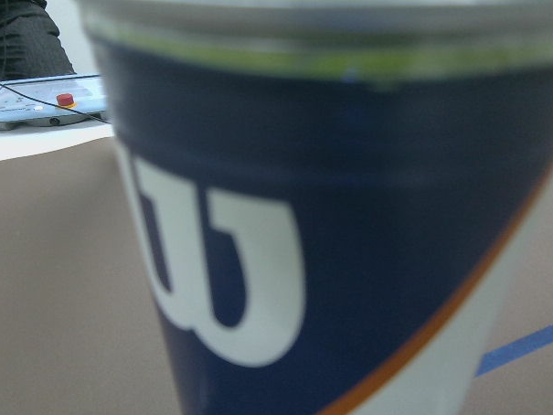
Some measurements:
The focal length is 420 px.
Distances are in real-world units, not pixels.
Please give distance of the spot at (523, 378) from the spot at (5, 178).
around 47.3 cm
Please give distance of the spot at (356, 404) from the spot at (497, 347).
around 15.3 cm
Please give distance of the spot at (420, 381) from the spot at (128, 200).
around 30.8 cm
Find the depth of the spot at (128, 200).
around 39.1 cm
